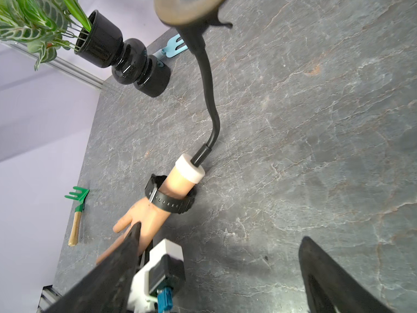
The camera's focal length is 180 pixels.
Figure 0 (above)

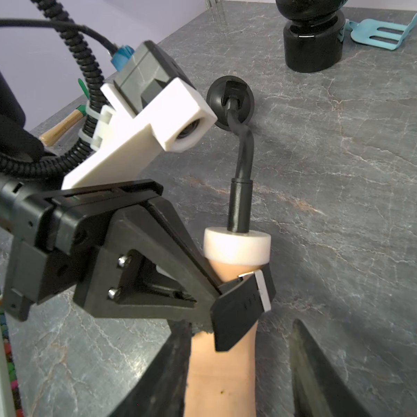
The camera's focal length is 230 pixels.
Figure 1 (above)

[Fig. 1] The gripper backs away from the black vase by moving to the left.
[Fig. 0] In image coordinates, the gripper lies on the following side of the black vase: right.
